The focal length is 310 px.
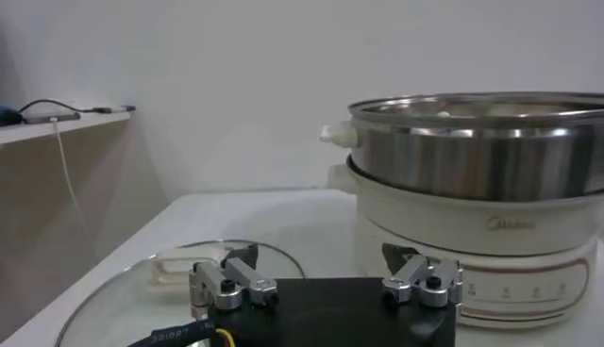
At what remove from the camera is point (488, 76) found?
64.8cm

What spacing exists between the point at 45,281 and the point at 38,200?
0.26 m

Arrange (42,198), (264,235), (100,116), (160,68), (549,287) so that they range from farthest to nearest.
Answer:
(42,198) → (160,68) → (100,116) → (264,235) → (549,287)

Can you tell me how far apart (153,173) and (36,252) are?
1.449 ft

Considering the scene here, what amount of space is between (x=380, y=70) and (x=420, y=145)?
1.409 ft

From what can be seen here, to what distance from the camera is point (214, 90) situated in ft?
2.30

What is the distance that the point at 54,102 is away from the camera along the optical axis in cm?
63.2

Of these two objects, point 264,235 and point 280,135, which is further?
point 280,135

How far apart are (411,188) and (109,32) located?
2.409 feet

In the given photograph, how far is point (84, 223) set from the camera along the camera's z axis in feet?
2.70

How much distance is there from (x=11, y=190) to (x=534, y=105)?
1160 millimetres

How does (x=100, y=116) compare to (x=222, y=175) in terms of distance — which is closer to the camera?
(x=100, y=116)

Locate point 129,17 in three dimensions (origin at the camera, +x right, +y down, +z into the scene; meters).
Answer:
(-0.381, -0.345, 0.666)

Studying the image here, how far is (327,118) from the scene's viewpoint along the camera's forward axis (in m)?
0.70

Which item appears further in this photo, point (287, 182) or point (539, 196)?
point (287, 182)

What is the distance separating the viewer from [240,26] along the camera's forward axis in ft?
2.15

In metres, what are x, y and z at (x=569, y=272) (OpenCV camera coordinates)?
(0.248, 0.091, 0.288)

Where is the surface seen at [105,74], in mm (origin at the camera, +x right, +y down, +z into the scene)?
(-460, -233, 706)

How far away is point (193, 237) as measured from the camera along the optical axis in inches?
21.82

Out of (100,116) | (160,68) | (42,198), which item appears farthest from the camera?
(42,198)

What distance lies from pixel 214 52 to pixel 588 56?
773mm

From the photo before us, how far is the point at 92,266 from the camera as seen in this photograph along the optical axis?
0.86m

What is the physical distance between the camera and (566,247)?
0.28 metres
